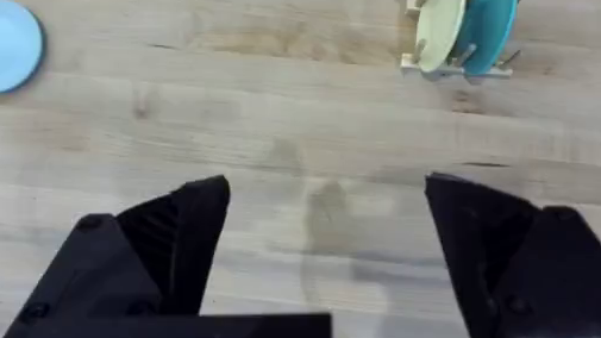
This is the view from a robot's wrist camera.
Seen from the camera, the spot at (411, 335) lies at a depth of forty-nine centimetres.
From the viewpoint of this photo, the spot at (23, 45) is fifty-three centimetres away.
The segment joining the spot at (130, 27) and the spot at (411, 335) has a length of forty-nine centimetres.
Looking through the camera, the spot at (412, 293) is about forty-nine centimetres away.
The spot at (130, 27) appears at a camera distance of fifty-three centimetres.
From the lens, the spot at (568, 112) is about forty-nine centimetres away.
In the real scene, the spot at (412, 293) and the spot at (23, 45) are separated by fifty-four centimetres, point to point.
